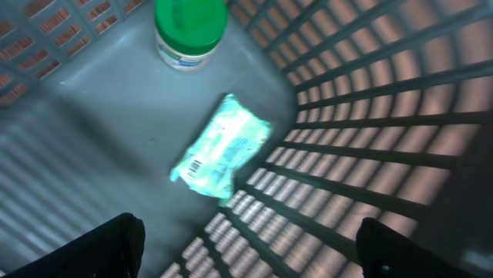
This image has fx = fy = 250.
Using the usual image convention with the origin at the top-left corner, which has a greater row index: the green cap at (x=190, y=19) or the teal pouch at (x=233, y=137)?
The teal pouch

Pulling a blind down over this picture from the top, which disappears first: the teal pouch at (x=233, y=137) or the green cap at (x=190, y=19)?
The green cap

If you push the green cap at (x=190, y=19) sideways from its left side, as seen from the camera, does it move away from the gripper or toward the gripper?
Toward the gripper

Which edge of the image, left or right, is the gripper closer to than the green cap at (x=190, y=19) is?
Right

